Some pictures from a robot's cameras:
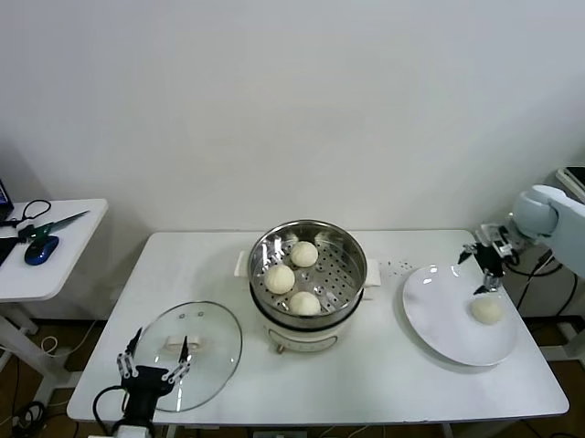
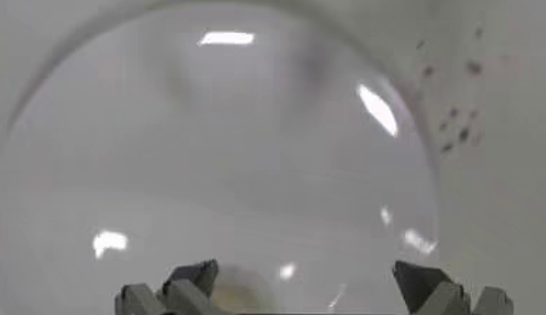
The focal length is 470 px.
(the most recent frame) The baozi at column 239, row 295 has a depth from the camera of 35.4 centimetres.
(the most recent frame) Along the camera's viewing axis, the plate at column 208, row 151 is 34.8 centimetres out.
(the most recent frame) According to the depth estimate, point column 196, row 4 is 32.6 centimetres from the camera.
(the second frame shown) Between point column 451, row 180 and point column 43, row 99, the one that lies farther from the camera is point column 451, row 180.
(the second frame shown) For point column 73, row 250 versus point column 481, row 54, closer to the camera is point column 73, row 250.
